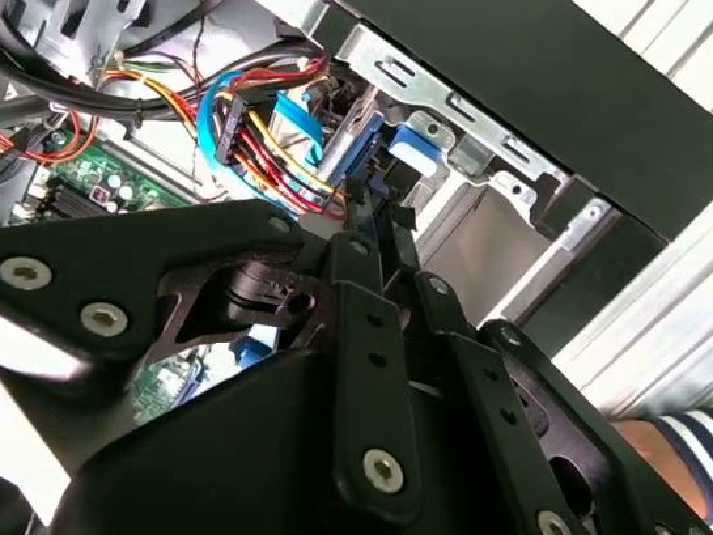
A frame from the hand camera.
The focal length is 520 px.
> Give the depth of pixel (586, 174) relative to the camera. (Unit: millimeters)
159mm.
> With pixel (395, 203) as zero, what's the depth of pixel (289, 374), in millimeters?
-79mm.
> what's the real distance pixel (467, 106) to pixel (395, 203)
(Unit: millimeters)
36mm.
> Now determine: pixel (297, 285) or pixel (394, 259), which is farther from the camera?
Pixel (394, 259).
